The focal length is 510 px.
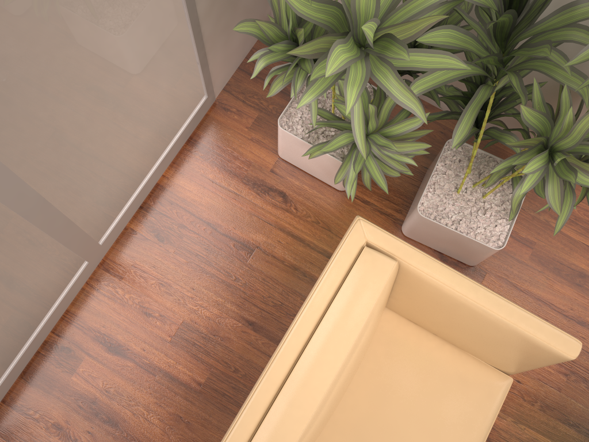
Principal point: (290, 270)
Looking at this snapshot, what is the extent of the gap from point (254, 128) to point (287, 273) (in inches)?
31.8

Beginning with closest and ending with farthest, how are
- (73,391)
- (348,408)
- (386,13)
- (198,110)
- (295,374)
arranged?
(386,13)
(295,374)
(348,408)
(73,391)
(198,110)

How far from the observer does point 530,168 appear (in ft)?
4.29

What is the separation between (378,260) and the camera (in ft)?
5.51

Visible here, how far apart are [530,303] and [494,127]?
3.08 ft

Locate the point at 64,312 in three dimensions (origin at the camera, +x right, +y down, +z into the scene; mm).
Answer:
(-1077, 199, 2413)

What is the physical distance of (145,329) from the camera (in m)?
2.43

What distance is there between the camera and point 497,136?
202 centimetres

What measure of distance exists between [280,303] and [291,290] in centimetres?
8

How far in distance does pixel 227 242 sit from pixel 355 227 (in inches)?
38.1

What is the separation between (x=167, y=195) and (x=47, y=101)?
3.38ft

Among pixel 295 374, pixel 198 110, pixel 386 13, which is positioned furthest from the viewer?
pixel 198 110

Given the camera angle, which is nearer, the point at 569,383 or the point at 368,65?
the point at 368,65

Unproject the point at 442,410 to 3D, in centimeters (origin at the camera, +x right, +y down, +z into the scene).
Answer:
(59, 54, 197)

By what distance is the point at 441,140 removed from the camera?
2.71m

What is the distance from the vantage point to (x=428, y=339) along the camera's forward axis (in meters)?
2.05

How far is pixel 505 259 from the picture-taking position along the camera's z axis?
8.40ft

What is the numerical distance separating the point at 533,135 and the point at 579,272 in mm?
741

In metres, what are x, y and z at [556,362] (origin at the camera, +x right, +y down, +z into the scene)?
(0.91, 0.32, 1.74)

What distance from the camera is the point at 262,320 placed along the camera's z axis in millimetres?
2457

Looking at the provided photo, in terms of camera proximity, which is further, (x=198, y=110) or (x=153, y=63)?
(x=198, y=110)

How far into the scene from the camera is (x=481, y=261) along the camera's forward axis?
8.09ft

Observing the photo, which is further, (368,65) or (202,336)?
(202,336)
